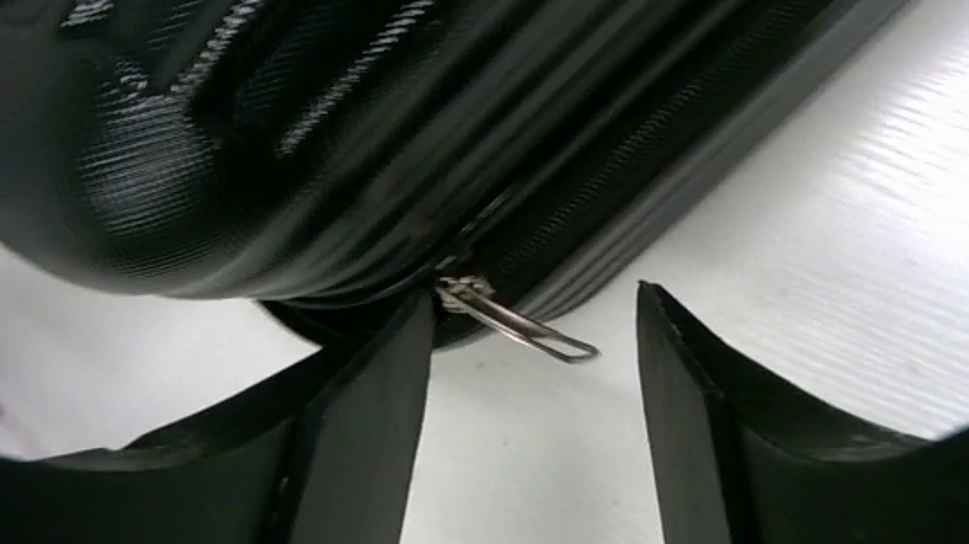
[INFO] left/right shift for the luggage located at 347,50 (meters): left by 0.030
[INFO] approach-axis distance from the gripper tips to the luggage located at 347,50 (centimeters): 1.4
